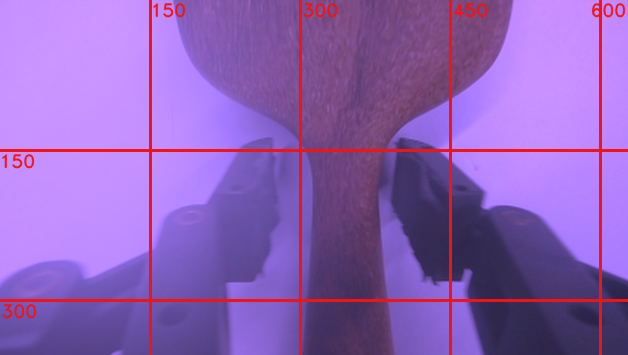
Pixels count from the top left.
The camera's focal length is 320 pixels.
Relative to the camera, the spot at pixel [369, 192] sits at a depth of 3.0 inches.
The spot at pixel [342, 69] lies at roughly 2.8 inches from the camera.
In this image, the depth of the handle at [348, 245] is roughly 3.0 inches.
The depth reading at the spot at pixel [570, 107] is 4.3 inches.
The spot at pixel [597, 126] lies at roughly 4.3 inches from the camera.
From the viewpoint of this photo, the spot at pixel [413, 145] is 3.6 inches away.
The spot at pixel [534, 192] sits 4.3 inches from the camera.
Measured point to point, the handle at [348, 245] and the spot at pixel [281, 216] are 1.6 inches apart.
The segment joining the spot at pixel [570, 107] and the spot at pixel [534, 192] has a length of 1.2 inches.
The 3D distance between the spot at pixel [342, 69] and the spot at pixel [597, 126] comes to 3.9 inches.
